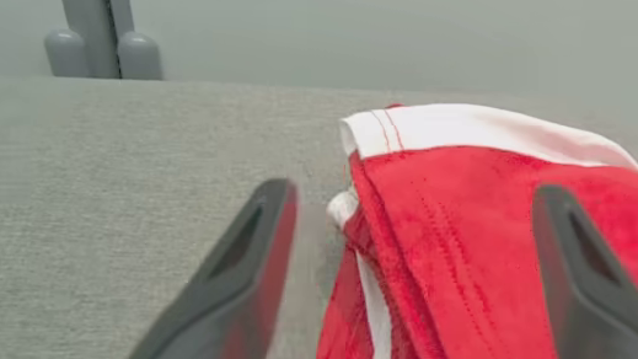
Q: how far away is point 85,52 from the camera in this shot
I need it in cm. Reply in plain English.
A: The camera is 66.5 cm from point 85,52.
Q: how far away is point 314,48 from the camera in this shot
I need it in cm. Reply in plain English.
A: The camera is 65.5 cm from point 314,48.
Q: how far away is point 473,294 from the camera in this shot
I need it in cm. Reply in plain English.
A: The camera is 17.8 cm from point 473,294.
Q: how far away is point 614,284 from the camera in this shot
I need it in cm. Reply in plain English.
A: The camera is 7.9 cm from point 614,284.
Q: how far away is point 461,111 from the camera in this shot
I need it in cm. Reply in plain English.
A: The camera is 22.7 cm from point 461,111.
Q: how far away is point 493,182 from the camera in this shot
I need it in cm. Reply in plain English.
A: The camera is 21.1 cm from point 493,182.
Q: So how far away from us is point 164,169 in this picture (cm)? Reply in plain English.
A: Estimated at 29.6 cm.
